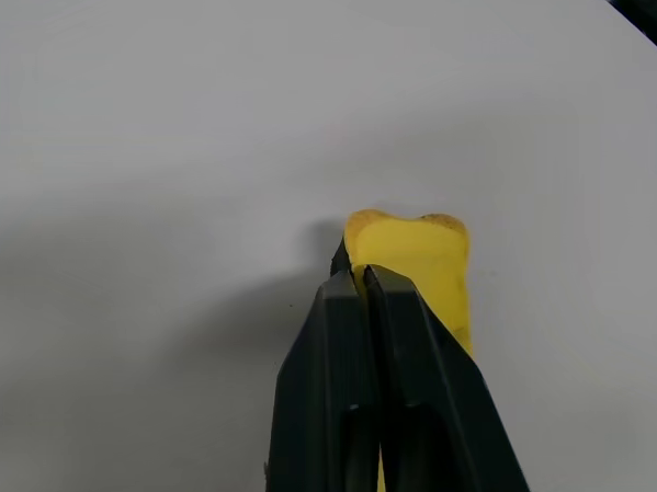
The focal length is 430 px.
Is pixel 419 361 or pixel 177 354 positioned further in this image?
pixel 177 354

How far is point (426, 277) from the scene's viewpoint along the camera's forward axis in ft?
0.378

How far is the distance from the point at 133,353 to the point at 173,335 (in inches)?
0.42

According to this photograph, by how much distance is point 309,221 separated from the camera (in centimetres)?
13.5

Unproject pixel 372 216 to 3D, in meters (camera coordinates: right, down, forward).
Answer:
(0.011, -0.008, 0.113)

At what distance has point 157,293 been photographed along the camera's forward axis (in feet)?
0.380

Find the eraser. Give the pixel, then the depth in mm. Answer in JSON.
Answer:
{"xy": [422, 264], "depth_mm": 116}

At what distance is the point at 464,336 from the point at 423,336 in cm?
5.5

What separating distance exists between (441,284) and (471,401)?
0.057 meters

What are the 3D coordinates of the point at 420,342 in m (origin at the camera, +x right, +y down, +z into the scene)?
(0.014, 0.015, 0.067)

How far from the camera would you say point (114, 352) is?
108 millimetres

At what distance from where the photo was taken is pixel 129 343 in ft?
0.358

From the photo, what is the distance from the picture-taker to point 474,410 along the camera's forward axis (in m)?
0.061

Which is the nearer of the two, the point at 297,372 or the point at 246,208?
the point at 297,372

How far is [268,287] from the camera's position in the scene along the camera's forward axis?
0.123m

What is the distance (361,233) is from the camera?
0.109 metres
